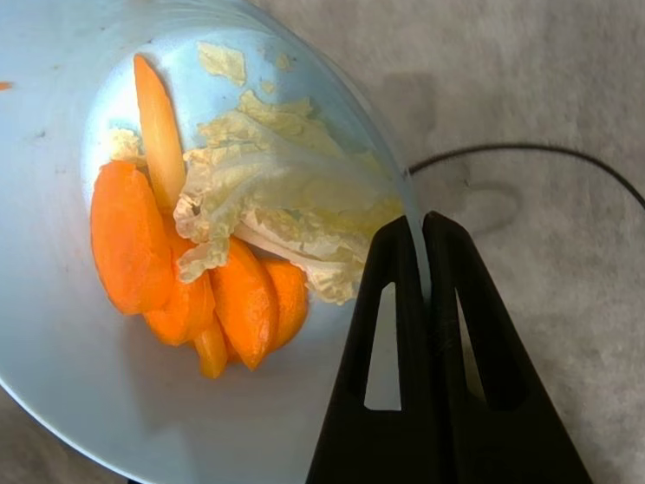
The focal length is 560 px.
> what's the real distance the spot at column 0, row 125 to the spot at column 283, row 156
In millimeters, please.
63 millimeters
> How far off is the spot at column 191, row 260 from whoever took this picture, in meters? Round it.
0.14 meters
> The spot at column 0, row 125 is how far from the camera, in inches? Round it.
5 inches
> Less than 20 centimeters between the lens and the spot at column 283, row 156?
yes
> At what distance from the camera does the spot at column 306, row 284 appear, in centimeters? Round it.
15 centimeters
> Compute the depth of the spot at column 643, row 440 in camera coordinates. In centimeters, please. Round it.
76 centimeters
